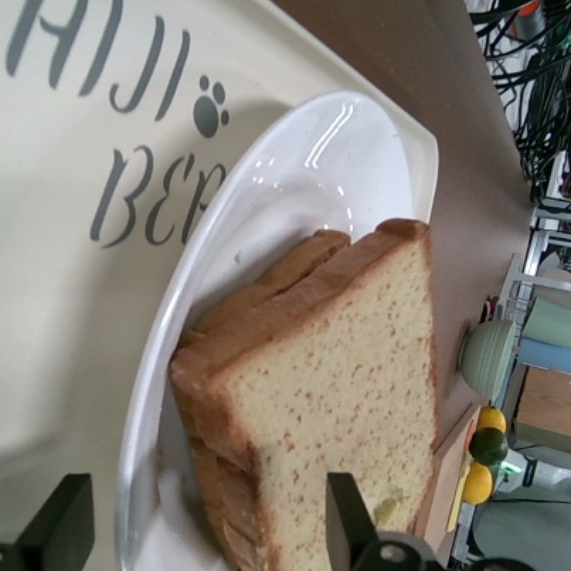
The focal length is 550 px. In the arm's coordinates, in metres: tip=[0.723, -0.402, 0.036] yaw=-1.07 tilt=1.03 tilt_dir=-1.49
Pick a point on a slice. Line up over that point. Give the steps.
Slice: at (313, 384)
Where the gripper would land: (117, 449)
Offset right in the picture ≈ 0.039 m
Offset up in the picture ≈ 0.022 m
Picture right, in the arm's axes = (cos(yaw), sin(yaw)) = (cos(-1.07), sin(-1.07)) = (0.480, -0.877)
Picture up, in the arm's axes = (-sin(yaw), cos(yaw)) = (0.877, 0.480)
Move = offset right × picture right + offset up × picture up = 0.039 × (0.480, -0.877) + 0.022 × (0.877, 0.480) = (0.038, -0.024) m
Target = tip + move = (0.723, -0.402) + (0.038, -0.024) = (0.761, -0.426) m
Length of the move = √(0.038² + (-0.024)²) = 0.045 m
Lined up to begin with (within 0.02 m)? 0.045 ≥ 0.02, so no
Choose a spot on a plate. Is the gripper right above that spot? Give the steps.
Plate: at (329, 167)
Where the gripper would land: (117, 449)
Offset right in the picture ≈ 0.112 m
Offset up in the picture ≈ 0.073 m
Picture right, in the arm's axes = (cos(yaw), sin(yaw)) = (cos(-1.07), sin(-1.07)) = (0.480, -0.877)
Picture up, in the arm's axes = (-sin(yaw), cos(yaw)) = (0.877, 0.480)
Move = offset right × picture right + offset up × picture up = 0.112 × (0.480, -0.877) + 0.073 × (0.877, 0.480) = (0.118, -0.063) m
Target = tip + move = (0.723, -0.402) + (0.118, -0.063) = (0.841, -0.465) m
Length of the move = √(0.118² + (-0.063)²) = 0.134 m
Lined up (within 0.02 m)? 0.134 ≥ 0.02, so no
